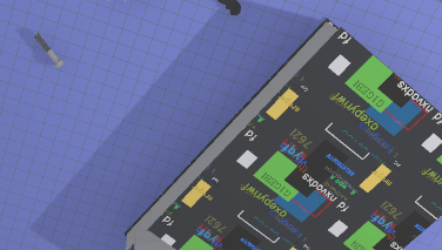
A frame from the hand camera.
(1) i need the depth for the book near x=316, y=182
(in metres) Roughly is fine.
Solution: 0.34 m
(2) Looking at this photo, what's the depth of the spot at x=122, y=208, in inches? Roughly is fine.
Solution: 14 in
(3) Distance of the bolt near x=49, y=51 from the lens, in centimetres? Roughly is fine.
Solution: 30 cm
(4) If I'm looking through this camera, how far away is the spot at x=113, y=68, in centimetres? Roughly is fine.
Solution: 32 cm
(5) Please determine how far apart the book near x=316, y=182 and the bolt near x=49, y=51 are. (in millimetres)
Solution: 186 mm
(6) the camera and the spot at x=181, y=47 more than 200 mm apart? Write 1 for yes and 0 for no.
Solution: 1
